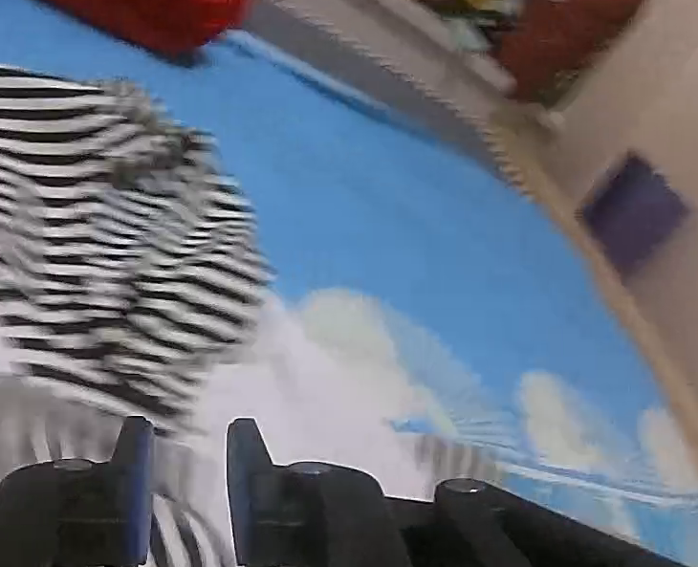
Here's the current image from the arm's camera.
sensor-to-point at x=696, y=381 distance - 1.34m
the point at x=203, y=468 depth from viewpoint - 0.36m
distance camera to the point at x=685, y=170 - 1.49m
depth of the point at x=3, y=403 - 0.30m
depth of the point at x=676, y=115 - 1.54m
